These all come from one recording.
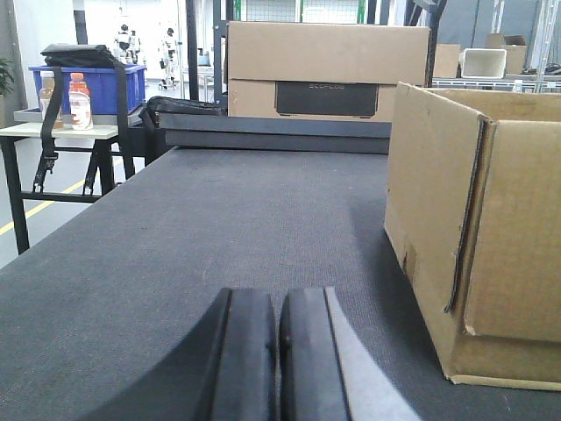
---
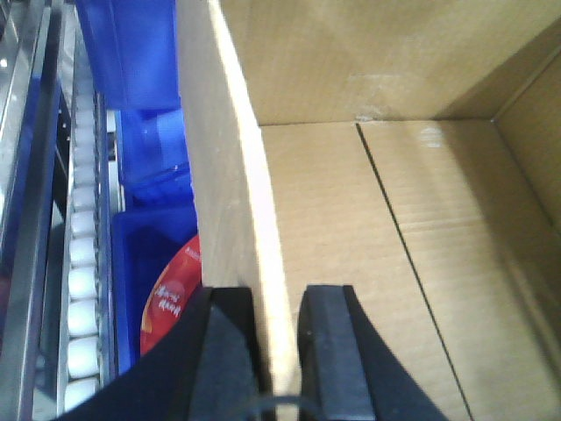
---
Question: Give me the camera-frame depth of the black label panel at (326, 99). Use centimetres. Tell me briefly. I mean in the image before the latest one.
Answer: Maybe 99.7cm.

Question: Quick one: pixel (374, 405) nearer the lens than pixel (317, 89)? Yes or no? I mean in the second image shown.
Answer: yes

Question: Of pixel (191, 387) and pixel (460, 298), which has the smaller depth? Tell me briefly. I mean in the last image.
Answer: Closer: pixel (191, 387)

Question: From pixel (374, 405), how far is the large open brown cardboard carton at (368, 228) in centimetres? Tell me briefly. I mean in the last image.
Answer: Close to 27.9cm.

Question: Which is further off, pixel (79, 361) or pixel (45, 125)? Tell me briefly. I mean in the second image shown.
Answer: Pixel (45, 125) lies farther out.

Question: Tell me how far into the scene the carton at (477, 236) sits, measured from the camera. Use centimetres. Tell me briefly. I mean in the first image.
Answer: Maybe 27.8cm.

